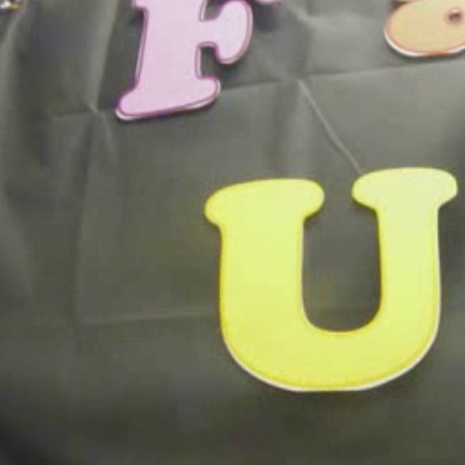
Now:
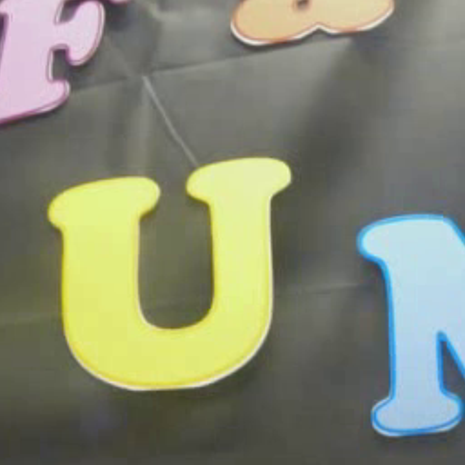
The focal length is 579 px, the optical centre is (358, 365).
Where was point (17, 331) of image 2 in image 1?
[164, 326]
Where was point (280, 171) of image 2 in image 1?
[447, 182]
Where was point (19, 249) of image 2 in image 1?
[167, 244]
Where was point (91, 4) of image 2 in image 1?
[237, 4]
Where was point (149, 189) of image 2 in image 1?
[313, 193]
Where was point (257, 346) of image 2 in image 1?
[422, 352]
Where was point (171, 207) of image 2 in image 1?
[336, 212]
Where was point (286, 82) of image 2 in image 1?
[444, 95]
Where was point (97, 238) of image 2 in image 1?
[258, 238]
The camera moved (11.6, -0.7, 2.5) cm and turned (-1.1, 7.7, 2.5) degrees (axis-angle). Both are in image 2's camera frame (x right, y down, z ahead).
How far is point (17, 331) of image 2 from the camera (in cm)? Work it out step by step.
Match in image 1: (164, 326)
Lens distortion: too large to triangulate
Estimated depth ≈ 77.4 cm
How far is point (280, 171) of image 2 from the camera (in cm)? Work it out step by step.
Match in image 1: (447, 182)
Lens distortion: too large to triangulate
Estimated depth ≈ 78.2 cm
